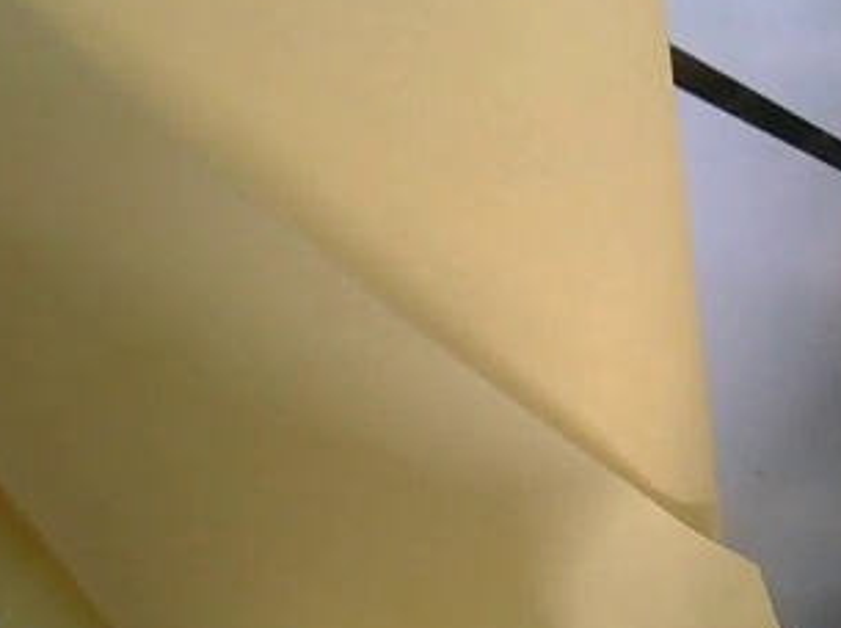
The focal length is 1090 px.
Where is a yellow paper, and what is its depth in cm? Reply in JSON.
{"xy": [351, 555], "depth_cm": 7.8}
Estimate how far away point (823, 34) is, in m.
0.14
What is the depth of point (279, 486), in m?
0.07
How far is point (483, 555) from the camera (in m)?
0.09
